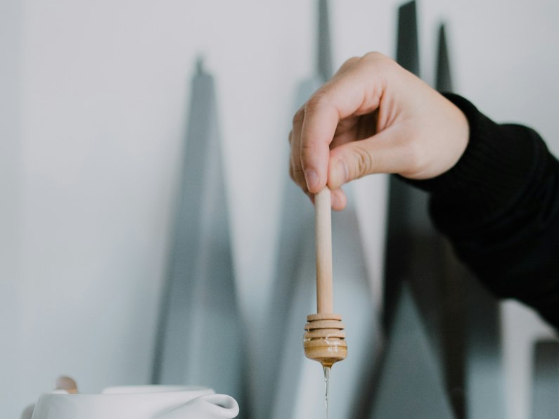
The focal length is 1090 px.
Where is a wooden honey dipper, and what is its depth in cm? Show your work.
Location: (325, 318)
Edges: (323, 189), (325, 368)
Apparent size = sqrt((325 - 323)**2 + (368 - 189)**2) = 179 px
Physical size ~ 10.5 cm
Depth = focal length * physical size / apparent size = 1090 * 10.5 / 179 = 63.9 cm
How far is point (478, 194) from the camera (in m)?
0.869
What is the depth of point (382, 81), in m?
0.768
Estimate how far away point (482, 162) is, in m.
0.850
